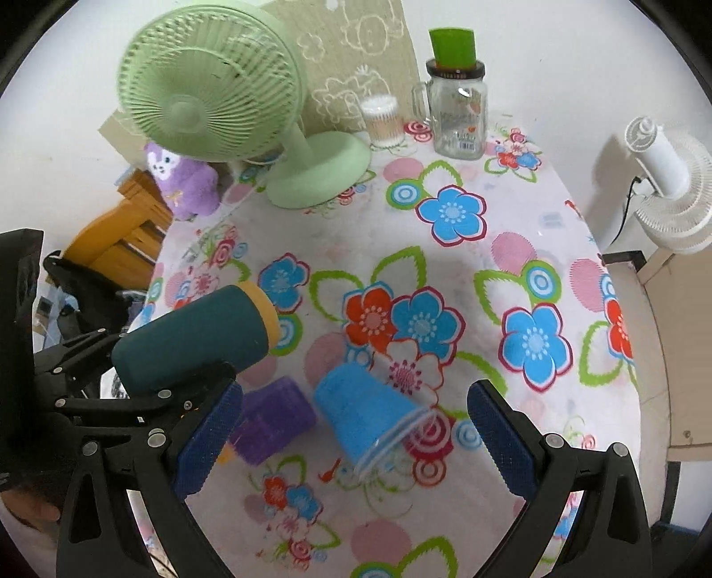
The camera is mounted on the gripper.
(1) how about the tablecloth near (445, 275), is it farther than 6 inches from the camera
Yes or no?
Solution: Yes.
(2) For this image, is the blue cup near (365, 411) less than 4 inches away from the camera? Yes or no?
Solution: No.
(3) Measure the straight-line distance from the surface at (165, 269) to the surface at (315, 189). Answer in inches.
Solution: Estimated: 12.8 inches.
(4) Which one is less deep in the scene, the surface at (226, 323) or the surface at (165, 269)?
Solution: The surface at (226, 323), it seems.
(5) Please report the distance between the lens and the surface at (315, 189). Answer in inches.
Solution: Estimated at 14.3 inches.
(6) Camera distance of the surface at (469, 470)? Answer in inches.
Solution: Around 7.6 inches.
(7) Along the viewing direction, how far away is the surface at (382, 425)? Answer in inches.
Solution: Close to 6.7 inches.
